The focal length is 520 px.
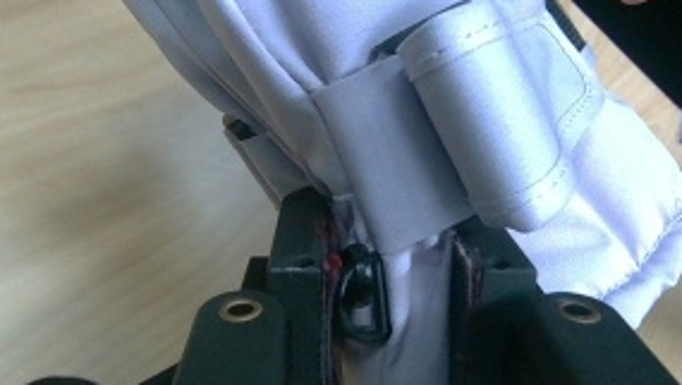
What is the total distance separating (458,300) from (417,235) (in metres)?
0.012

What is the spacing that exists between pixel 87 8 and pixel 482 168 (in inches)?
10.37

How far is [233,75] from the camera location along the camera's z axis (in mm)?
90

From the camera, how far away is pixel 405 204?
8.3 cm

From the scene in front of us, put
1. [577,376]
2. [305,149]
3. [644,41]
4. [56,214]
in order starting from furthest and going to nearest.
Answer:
[644,41], [56,214], [305,149], [577,376]

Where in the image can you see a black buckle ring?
[364,295]

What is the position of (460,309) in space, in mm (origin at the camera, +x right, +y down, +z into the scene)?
(19, 19, 82)

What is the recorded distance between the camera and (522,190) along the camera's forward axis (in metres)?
0.075

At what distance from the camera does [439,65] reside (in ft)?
0.241

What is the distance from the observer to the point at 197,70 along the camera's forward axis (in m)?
0.095

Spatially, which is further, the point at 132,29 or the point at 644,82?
the point at 644,82

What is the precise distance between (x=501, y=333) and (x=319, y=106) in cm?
4.5

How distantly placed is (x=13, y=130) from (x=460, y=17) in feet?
0.727

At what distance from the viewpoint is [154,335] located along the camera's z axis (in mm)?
207

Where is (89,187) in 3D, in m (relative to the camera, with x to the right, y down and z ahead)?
(-0.111, -0.002, 0.226)

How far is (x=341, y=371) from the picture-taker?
90 millimetres

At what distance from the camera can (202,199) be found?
0.243m

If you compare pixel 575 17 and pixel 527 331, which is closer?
pixel 527 331
